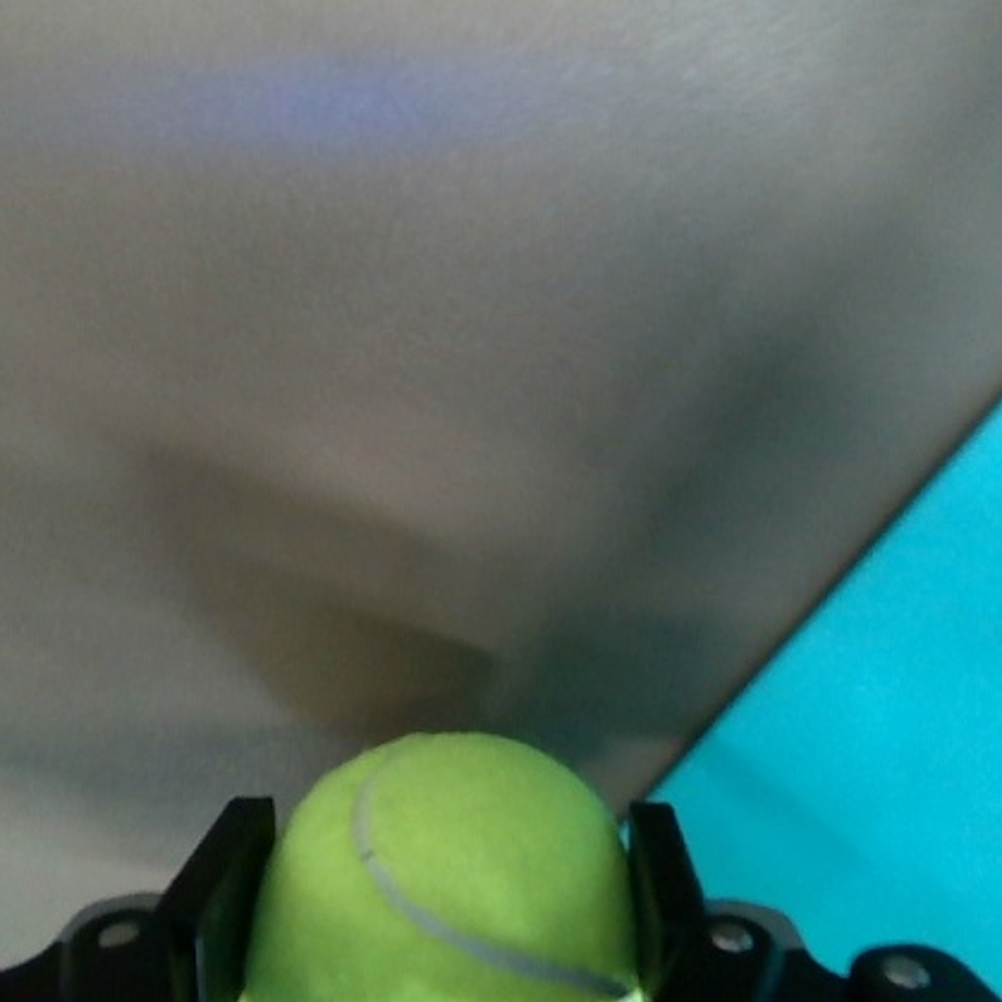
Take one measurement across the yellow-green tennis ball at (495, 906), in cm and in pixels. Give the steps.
Real size ≈ 5.4 cm
Endpoints: (257, 906), (630, 906)
Apparent size = 630 − 257 = 373 px
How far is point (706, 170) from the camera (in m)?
0.13
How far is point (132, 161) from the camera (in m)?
0.11
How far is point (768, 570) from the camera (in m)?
0.18
